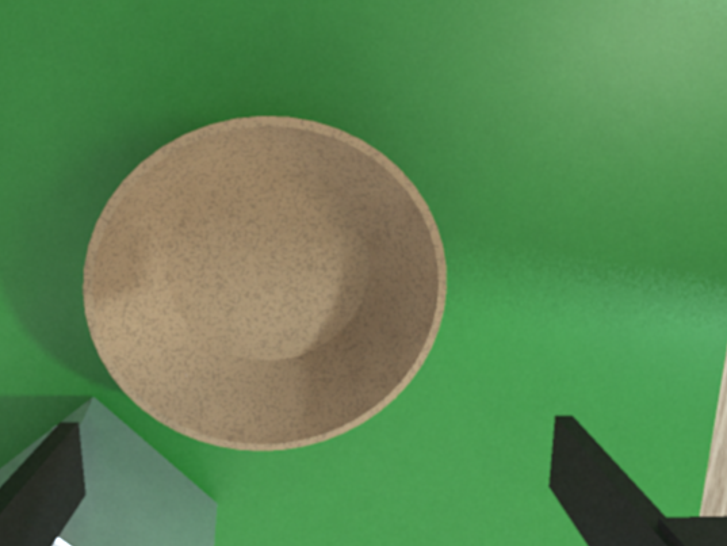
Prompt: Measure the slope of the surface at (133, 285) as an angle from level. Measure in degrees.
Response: 53

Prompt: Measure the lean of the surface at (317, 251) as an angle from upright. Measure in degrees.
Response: 90

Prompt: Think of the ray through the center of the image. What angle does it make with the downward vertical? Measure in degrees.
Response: 23

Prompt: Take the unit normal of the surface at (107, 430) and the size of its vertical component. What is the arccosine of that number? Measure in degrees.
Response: 90

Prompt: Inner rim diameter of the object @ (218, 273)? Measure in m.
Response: 0.093

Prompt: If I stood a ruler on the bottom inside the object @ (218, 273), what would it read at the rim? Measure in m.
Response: 0.023

